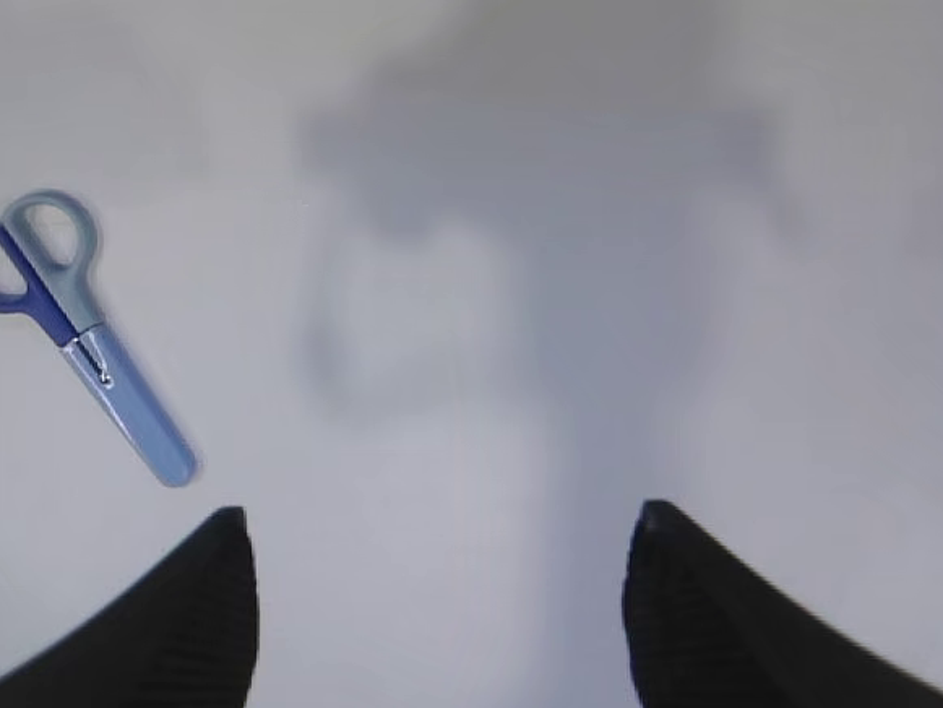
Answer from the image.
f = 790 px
<question>Tell me how far the end effector's fingertips are from the scissors.</question>
<answer>23.8 centimetres</answer>
